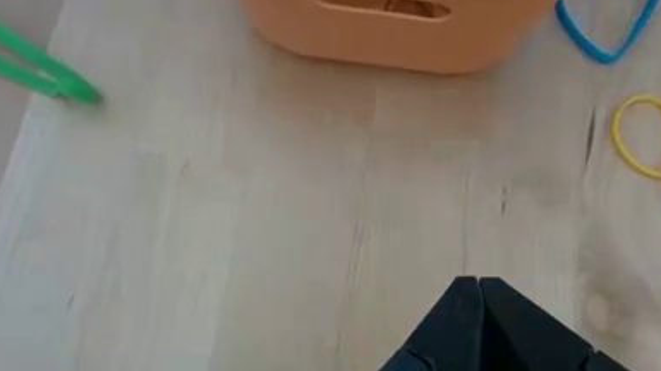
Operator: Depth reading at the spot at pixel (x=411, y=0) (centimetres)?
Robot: 19.6 cm
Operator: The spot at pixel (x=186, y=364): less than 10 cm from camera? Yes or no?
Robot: No
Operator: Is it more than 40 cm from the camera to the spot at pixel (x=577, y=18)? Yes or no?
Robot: No
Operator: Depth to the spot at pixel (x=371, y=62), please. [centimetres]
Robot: 23.7 cm
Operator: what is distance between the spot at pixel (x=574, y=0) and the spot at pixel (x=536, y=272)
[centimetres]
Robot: 13.4 cm
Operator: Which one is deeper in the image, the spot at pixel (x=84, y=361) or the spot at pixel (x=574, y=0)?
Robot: The spot at pixel (x=574, y=0)
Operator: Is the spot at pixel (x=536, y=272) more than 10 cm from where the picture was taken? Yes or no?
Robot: Yes
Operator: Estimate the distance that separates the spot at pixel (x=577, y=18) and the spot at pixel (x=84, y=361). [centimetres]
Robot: 25.6 cm
